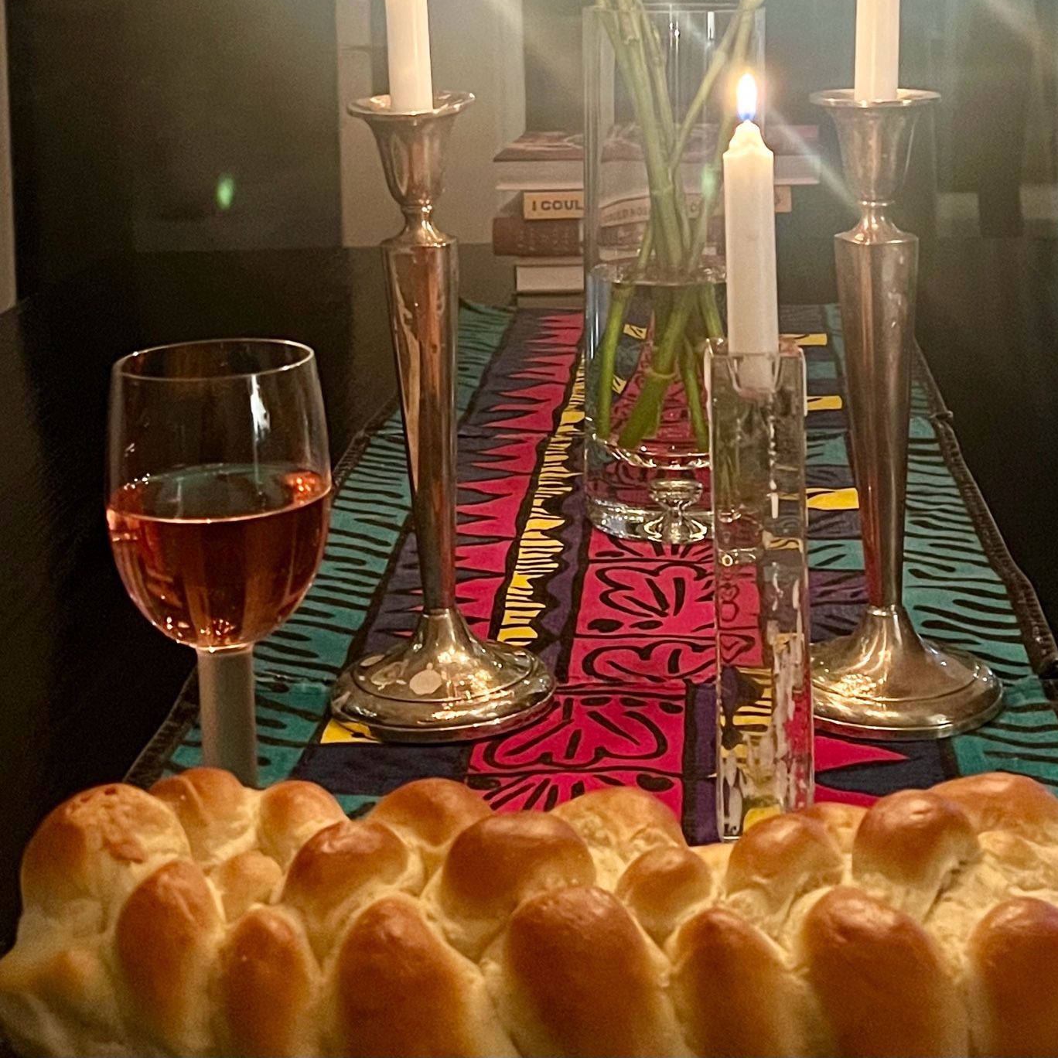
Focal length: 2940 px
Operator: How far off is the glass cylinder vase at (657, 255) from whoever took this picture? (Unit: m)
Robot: 1.451 m.
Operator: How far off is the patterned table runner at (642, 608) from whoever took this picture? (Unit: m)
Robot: 1.379 m.
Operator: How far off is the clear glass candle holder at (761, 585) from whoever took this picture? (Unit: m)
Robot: 1.104 m.
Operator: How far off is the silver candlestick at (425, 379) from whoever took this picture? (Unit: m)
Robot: 1.288 m.
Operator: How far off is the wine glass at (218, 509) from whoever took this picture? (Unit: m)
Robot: 1.103 m.
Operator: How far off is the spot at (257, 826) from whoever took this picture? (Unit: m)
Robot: 0.982 m.
